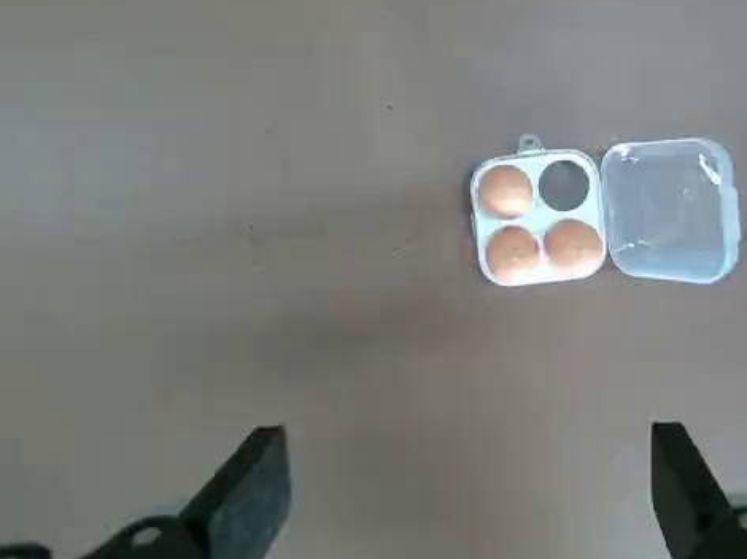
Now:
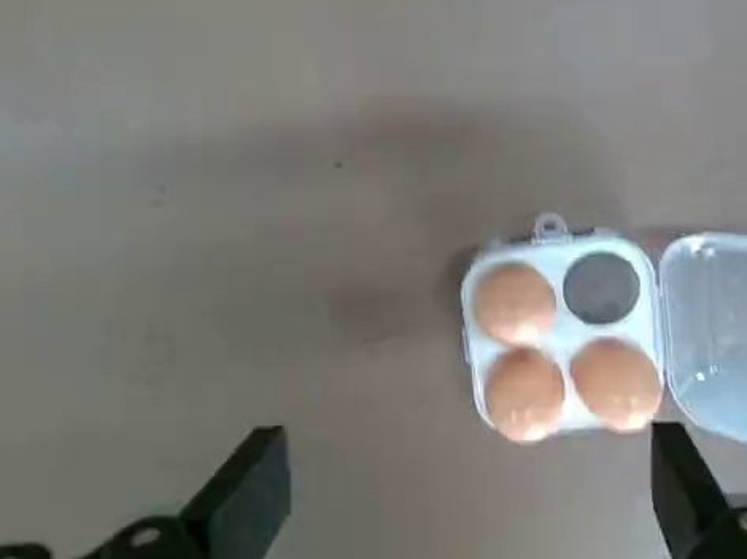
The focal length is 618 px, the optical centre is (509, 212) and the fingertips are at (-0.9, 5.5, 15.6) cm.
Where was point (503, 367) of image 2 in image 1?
[498, 236]
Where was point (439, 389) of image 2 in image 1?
[455, 265]
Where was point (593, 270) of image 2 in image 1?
[559, 173]
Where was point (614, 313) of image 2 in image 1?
[573, 203]
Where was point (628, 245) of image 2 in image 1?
[582, 155]
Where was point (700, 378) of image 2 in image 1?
[630, 246]
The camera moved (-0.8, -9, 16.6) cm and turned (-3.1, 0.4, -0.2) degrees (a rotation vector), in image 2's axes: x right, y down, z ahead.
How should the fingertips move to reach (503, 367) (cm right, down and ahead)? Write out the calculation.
Same point in image 1: (498, 236)
Lens distortion: small
Corrected for the turn = (498, 236) rotated by (3.1, -0.4, 0.2) degrees = (494, 203)
Disparity in y = 203 - 367 = -164 px
Pixels from centre = 203 - 212 = -9 px
Depth = (focal length * move down - pixels from centre * move ahead) / disparity = (618 * (-9) - (-9) * 16.6) / (-164) = (-5562 - (-149.4)) / (-164) = -5412.6 / (-164) = 33.0 cm
Right of the camera = (x - centre x) * depth / focal length = (503 - 509) * 33.0 / 618 = -0.3 cm
Down from the camera = (y - centre y) * depth / focal length = (367 - 212) * 33.0 / 618 = 8.3 cm
From the fingertips = (right, down, depth) - fingertips = (-0.3, 8.3, 33.0) - (-0.9, 5.5, 15.6) = (0.6, 2.8, 17.4) cm
Between the fingers? no
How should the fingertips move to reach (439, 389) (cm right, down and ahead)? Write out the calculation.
Same point in image 1: (455, 265)
Lens distortion: small
Corrected for the turn = (455, 265) rotated by (3.1, -0.4, 0.2) degrees = (451, 231)
Disparity in y = 231 - 389 = -158 px
Pixels from centre = 231 - 212 = 19 px
Depth = (focal length * move down - pixels from centre * move ahead) / disparity = (618 * (-9) - 19 * 16.6) / (-158) = (-5562 - 315.4) / (-158) = -5877.4 / (-158) = 37.2 cm
Right of the camera = (x - centre x) * depth / focal length = (439 - 509) * 37.2 / 618 = -4.2 cm
Down from the camera = (y - centre y) * depth / focal length = (389 - 212) * 37.2 / 618 = 10.7 cm
From the fingertips = (right, down, depth) - fingertips = (-4.2, 10.7, 37.2) - (-0.9, 5.5, 15.6) = (-3.3, 5.2, 21.6) cm
Between the fingers? no
